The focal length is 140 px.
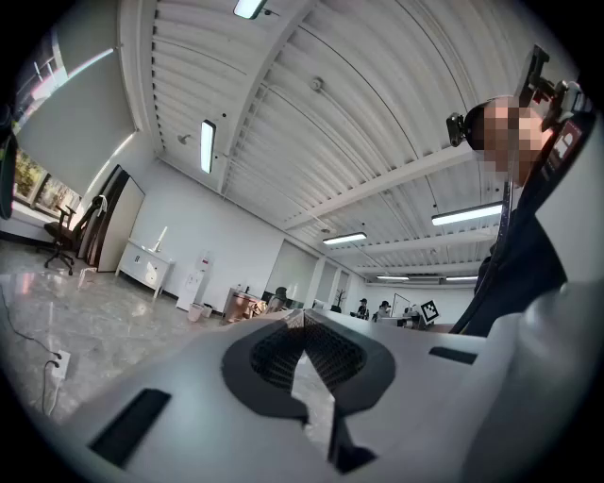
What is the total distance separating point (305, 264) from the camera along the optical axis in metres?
4.964

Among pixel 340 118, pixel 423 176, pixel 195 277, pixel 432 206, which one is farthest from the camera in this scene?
pixel 195 277

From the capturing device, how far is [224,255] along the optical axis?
3402 millimetres

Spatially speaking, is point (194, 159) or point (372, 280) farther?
point (372, 280)

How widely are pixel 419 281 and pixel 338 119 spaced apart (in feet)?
18.387

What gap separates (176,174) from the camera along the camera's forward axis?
9.268 feet

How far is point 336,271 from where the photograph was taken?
5.418m

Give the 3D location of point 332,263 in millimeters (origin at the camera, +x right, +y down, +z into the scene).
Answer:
(1145, 883, 5425)

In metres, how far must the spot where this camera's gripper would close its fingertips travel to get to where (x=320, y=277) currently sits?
5.184

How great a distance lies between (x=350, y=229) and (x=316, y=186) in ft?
5.200

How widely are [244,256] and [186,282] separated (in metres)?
1.598

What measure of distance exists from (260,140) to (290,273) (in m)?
3.732

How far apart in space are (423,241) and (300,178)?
311.5cm

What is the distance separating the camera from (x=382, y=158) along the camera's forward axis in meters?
1.610

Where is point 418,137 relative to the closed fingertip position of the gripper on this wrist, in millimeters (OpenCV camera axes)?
(1317, -1246, 1047)

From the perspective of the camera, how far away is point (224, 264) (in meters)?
3.366

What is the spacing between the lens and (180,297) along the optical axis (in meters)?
2.336

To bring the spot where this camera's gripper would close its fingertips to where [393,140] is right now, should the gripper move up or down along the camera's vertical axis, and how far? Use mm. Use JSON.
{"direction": "up", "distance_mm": 1260}

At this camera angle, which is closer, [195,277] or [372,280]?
[195,277]

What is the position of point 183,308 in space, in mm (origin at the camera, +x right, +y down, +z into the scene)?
(-2506, 1433, 2323)

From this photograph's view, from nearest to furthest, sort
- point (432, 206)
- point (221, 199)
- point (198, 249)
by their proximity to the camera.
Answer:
1. point (432, 206)
2. point (198, 249)
3. point (221, 199)

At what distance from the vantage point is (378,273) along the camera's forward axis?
16.351 ft

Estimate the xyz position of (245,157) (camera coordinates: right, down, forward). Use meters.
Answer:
(-1.039, -1.530, 2.290)

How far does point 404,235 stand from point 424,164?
204.4 cm

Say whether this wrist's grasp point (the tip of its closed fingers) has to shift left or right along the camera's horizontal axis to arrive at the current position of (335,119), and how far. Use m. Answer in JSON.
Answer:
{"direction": "right", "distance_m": 0.371}

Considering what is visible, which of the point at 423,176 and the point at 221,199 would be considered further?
the point at 221,199

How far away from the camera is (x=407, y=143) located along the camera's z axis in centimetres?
129.5
